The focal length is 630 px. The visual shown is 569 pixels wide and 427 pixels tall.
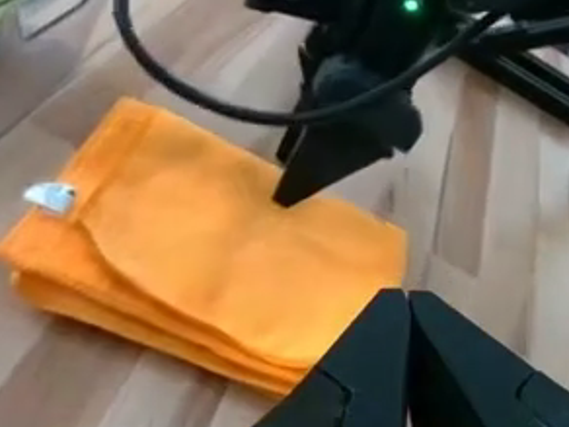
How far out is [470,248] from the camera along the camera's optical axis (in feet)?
1.554

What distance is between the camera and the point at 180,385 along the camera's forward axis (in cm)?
31.6

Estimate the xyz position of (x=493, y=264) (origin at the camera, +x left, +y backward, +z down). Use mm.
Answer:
(-162, -472, 39)

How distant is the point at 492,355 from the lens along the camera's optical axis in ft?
0.249

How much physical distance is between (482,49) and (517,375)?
65.9cm

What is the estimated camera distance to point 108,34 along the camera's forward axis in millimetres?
470

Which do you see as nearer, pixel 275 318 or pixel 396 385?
pixel 396 385

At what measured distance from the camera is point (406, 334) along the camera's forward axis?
0.276 ft

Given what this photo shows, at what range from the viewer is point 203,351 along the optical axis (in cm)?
31.9

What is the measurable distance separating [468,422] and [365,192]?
405 millimetres

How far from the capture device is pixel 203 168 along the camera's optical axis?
390 millimetres

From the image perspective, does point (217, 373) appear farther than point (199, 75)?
No

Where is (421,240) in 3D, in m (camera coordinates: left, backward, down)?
(-0.101, -0.456, 0.020)

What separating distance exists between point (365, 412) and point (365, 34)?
0.295 metres

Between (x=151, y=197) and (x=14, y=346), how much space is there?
104mm

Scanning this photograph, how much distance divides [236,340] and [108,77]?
0.217 m

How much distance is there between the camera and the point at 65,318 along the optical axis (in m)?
0.317

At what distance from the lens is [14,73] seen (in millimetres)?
407

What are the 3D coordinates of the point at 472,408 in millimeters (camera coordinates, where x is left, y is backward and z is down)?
(-20, -64, 21)

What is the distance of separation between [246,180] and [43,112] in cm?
12.7

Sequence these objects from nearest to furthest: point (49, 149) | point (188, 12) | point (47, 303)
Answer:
point (47, 303) → point (49, 149) → point (188, 12)

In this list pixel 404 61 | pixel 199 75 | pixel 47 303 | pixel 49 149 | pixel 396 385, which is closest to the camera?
pixel 396 385

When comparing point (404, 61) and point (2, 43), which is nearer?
point (404, 61)
